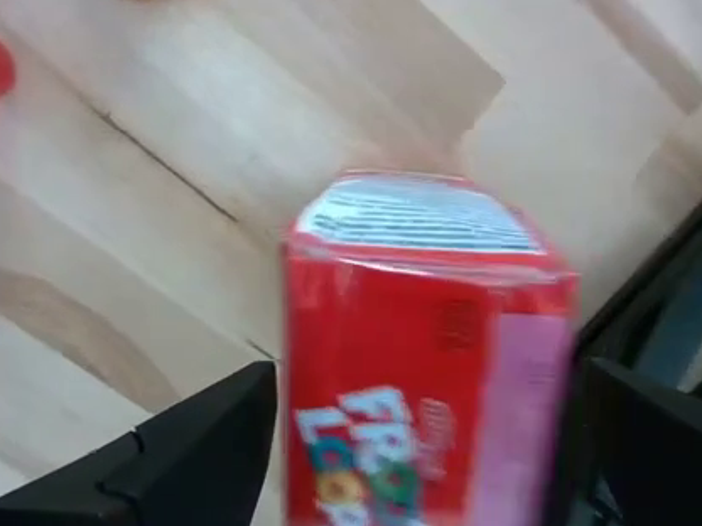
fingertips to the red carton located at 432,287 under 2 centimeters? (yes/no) no
